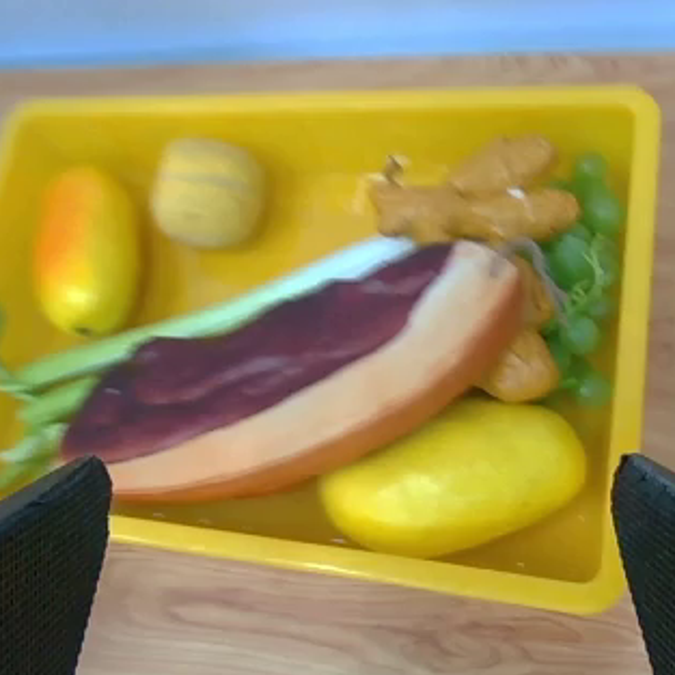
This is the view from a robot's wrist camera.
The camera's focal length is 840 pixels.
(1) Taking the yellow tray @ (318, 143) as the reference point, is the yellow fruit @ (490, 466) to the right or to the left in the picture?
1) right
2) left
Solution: 1
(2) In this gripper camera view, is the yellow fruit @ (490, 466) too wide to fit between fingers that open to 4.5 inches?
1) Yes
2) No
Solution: 2
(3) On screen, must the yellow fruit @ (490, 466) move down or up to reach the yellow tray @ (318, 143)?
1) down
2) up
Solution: 2
